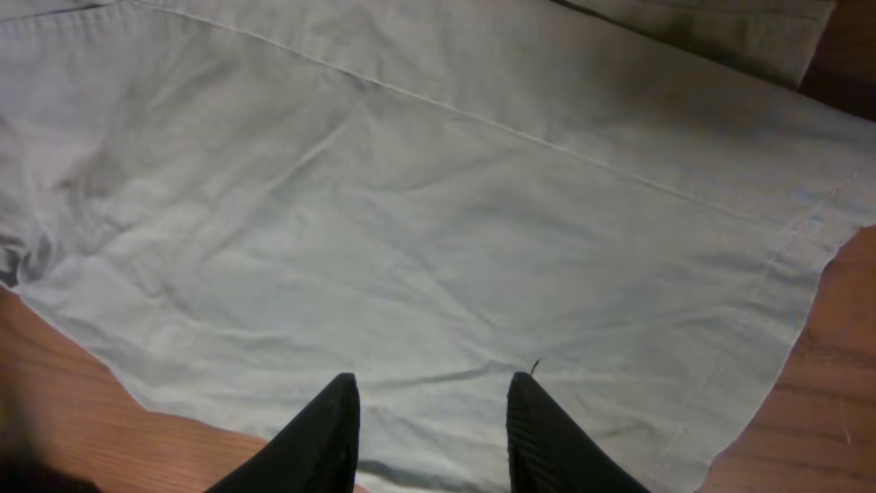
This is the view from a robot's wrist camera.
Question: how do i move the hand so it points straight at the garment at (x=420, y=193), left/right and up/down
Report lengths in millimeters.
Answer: 7 millimetres to the left / 3 millimetres up

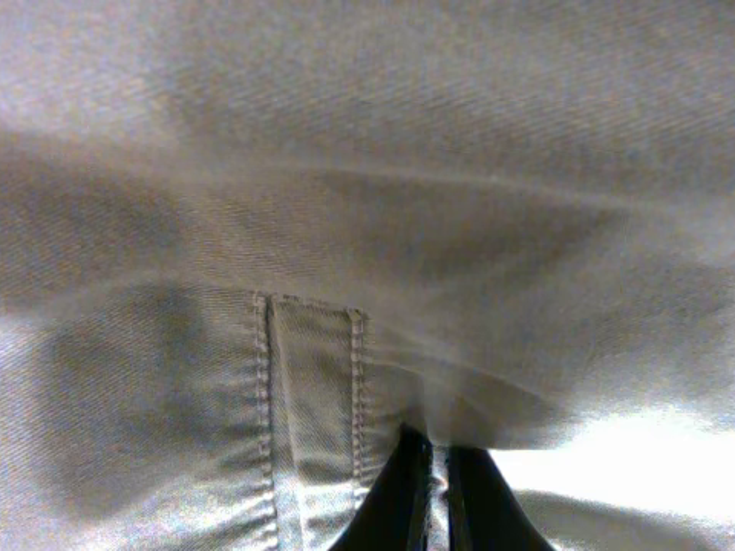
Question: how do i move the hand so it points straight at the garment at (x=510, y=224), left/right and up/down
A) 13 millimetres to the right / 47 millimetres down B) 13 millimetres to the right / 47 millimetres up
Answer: B

